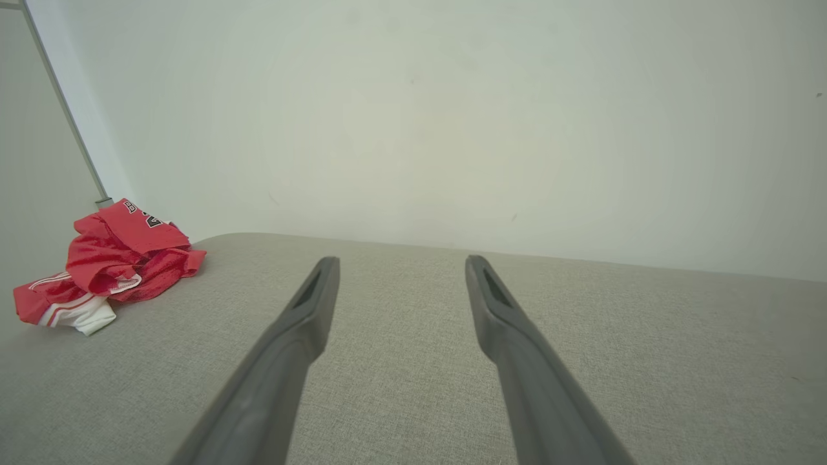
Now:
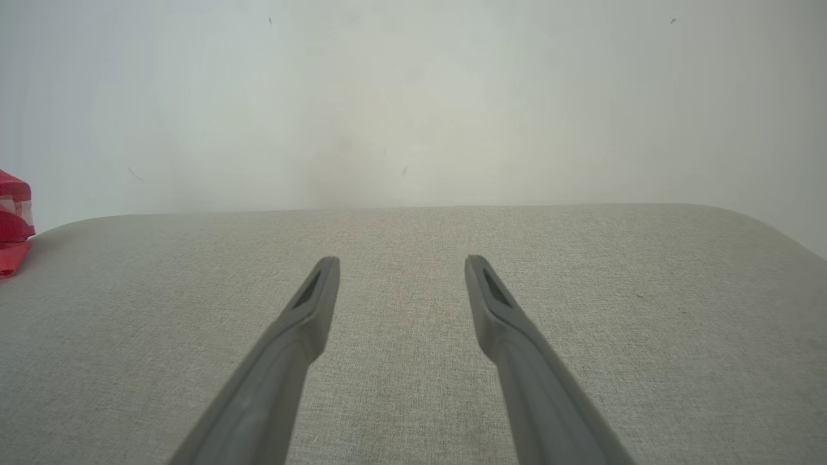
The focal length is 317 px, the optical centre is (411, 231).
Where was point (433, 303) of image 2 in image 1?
[582, 356]
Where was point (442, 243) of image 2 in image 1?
[576, 298]
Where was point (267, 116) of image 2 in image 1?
[395, 161]
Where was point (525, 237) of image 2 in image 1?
[661, 303]
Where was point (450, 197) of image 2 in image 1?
[557, 248]
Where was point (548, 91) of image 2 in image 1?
[675, 156]
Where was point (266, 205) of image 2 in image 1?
[379, 237]
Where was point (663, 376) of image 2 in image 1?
[822, 456]
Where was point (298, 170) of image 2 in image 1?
[414, 209]
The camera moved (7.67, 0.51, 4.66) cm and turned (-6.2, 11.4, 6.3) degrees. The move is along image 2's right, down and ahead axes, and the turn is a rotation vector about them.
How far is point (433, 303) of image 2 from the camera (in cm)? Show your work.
Same point in image 1: (582, 356)
Lens distortion: small
Corrected for the turn = (582, 356) rotated by (6.2, -11.4, -6.3) degrees = (513, 296)
Disparity in x = 513 − 433 = 80 px
Pixels from centre = 513 − 411 = 102 px
Depth = (focal length × move right − pixels from centre × move ahead) / disparity = (317 × 7.67 − 102 × 4.66) / 80 = (2431.39 − 475.32) / 80 = 1956.07 / 80 = 24.5 cm
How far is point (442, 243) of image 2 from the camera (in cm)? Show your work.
Same point in image 1: (576, 298)
Lens distortion: small
Corrected for the turn = (576, 298) rotated by (6.2, -11.4, -6.3) degrees = (505, 246)
Disparity in x = 505 − 442 = 63 px
Pixels from centre = 505 − 411 = 94 px
Depth = (focal length × move right − pixels from centre × move ahead) / disparity = (317 × 7.67 − 94 × 4.66) / 63 = (2431.39 − 438.04) / 63 = 1993.35 / 63 = 31.6 cm
